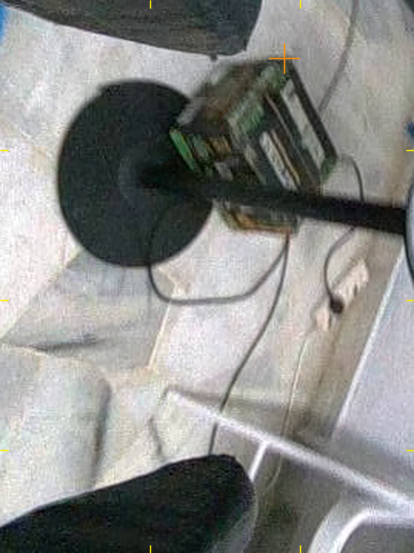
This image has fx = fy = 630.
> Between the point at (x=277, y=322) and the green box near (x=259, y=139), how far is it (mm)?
The distance is about 431 mm.
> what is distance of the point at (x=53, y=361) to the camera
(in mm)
Somewhere near 939 mm.
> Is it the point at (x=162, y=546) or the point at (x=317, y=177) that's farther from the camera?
Farther: the point at (x=317, y=177)
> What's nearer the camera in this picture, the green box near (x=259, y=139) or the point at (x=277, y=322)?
The green box near (x=259, y=139) is nearer.
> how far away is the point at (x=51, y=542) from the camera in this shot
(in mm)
84 mm, roughly.
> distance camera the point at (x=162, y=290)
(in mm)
1030 mm from the camera.
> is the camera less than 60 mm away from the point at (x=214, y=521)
no
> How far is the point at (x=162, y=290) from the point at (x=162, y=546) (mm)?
951 mm
